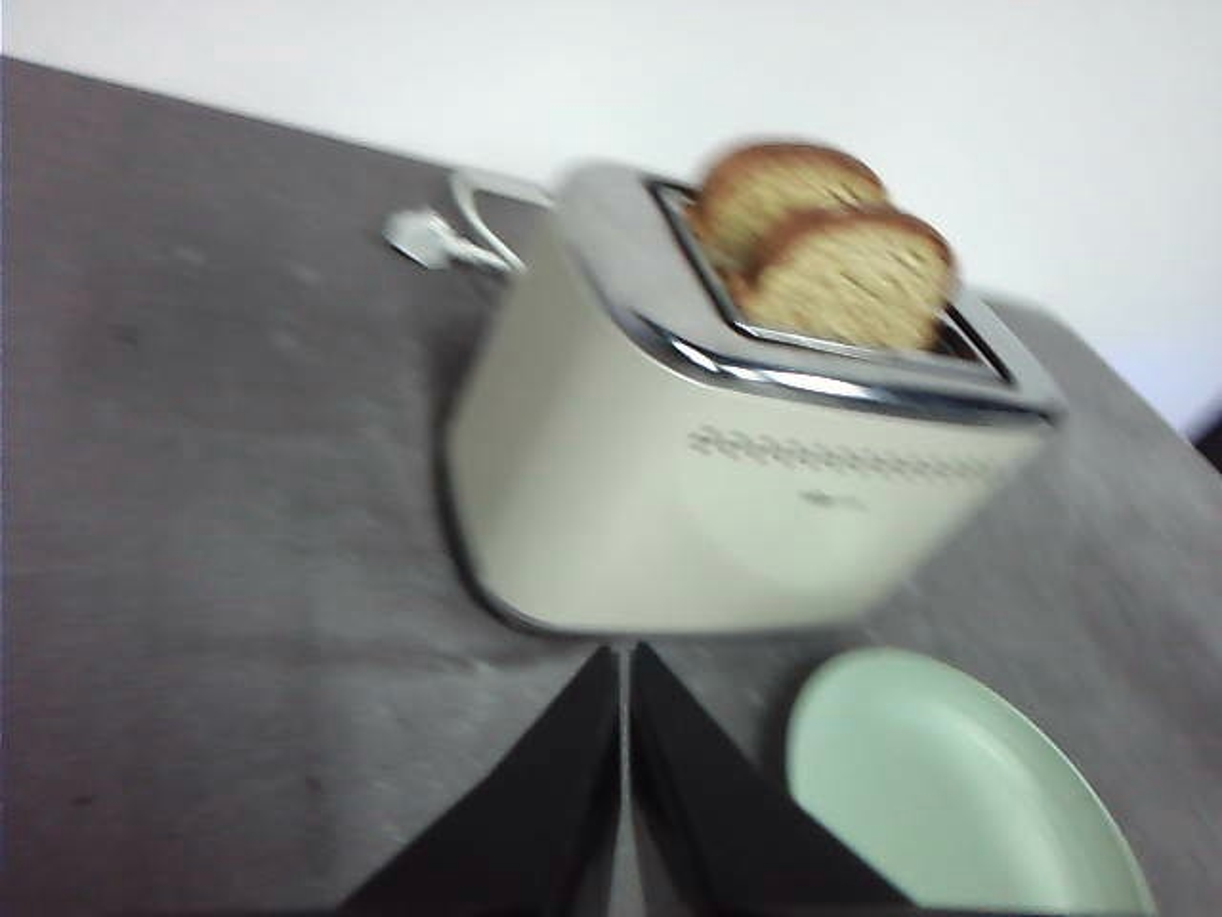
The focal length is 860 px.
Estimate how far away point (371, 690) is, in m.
0.36
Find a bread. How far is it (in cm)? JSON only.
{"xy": [844, 277], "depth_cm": 35.5}
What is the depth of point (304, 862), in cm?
30.6
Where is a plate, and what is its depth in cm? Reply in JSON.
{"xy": [955, 793], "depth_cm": 45.9}
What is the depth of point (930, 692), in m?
0.49
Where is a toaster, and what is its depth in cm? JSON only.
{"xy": [726, 480], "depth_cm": 34.5}
